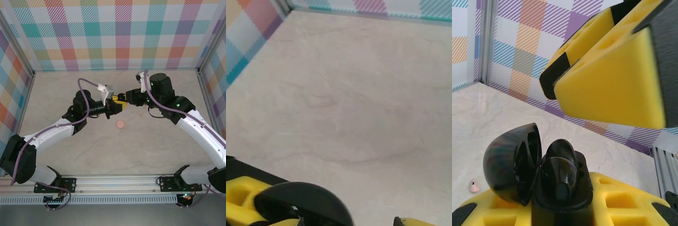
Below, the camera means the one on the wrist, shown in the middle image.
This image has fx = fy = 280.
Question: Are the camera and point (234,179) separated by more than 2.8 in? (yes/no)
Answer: yes

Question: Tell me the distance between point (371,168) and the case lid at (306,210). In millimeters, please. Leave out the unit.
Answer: 342

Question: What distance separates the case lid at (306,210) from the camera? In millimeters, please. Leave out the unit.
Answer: 111

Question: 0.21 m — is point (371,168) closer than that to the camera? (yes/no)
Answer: no

